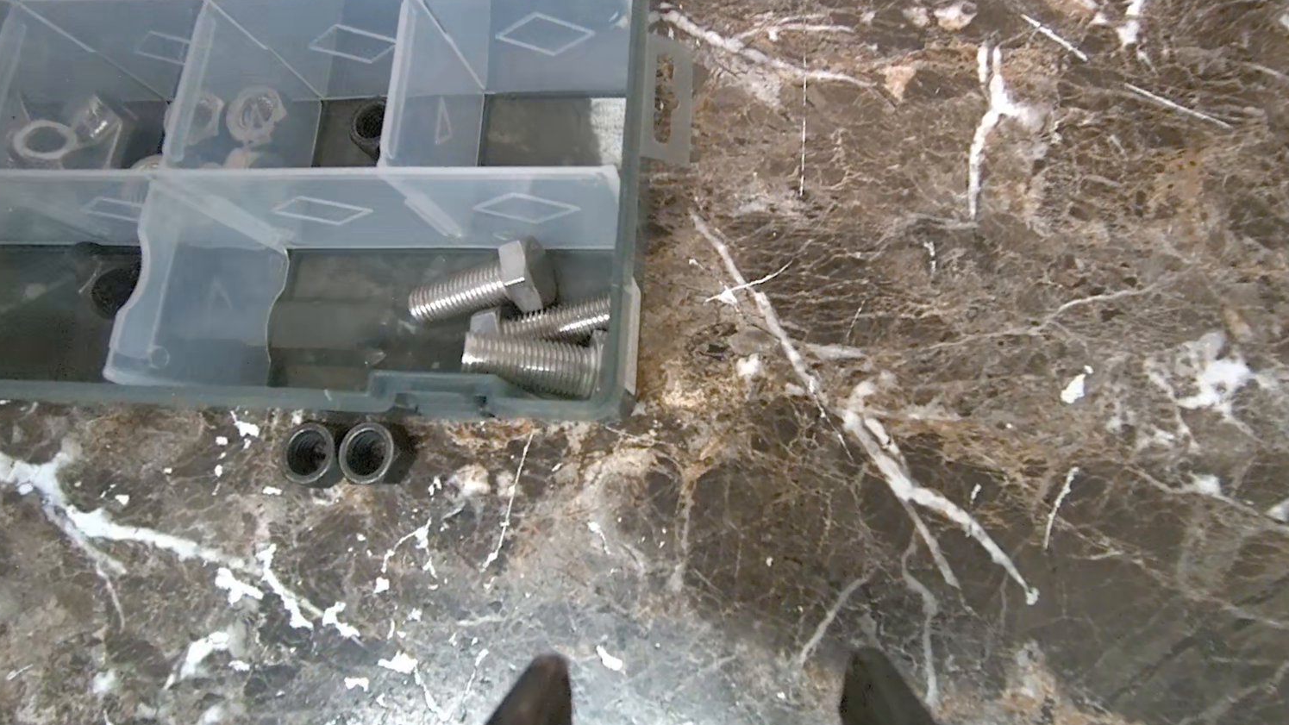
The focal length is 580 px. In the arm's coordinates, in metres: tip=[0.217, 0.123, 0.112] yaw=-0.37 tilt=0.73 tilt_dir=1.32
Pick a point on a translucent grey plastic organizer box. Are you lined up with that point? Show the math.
Translucent grey plastic organizer box: pixel (149, 230)
Spot straight below the gripper: (735, 595)
Gap right in the image ≈ -0.173 m
Gap up in the image ≈ 0.103 m
Image right, in the arm's axes = (cos(yaw), sin(yaw)) = (cos(-0.37), sin(-0.37)) = (0.932, -0.362)
Image up, in the arm's axes = (-sin(yaw), cos(yaw)) = (0.362, 0.932)
Move = gap right × image right + gap up × image up = -0.173 × (0.932, -0.362) + 0.103 × (0.362, 0.932) = (-0.124, 0.159) m
Target = tip + move = (0.217, 0.123) + (-0.124, 0.159) = (0.093, 0.282) m
Length of the move = √((-0.124)² + 0.159²) = 0.202 m
Lined up (within 0.02 m)? 0.202 ≥ 0.02, so no
